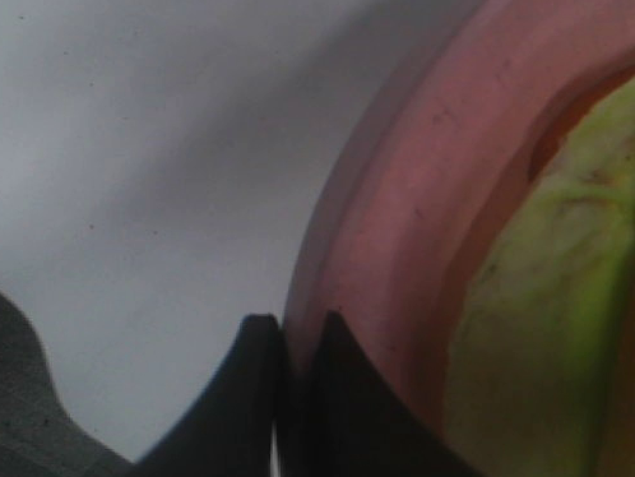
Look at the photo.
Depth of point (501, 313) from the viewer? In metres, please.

Approx. 0.131 metres

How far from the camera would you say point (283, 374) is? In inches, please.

Approx. 4.1 inches

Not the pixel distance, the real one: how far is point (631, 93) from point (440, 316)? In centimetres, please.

Approx. 5.7 centimetres

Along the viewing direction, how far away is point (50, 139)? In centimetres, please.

Approx. 20.1 centimetres

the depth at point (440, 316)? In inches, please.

Approx. 5.2 inches

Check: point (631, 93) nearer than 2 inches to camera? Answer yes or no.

No

